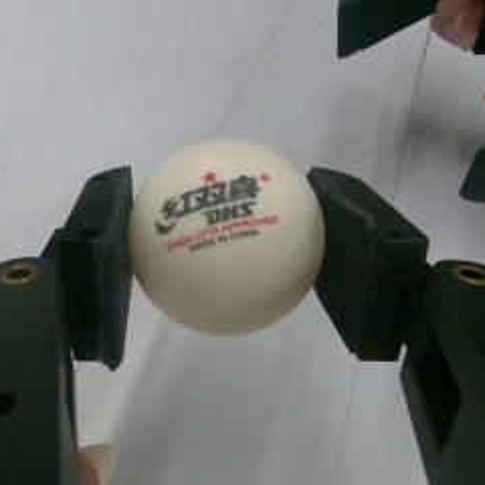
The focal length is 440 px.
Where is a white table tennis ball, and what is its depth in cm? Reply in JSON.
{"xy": [225, 217], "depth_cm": 7.2}
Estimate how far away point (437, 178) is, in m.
0.229
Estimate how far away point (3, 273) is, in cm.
7.5
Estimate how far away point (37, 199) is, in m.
0.178
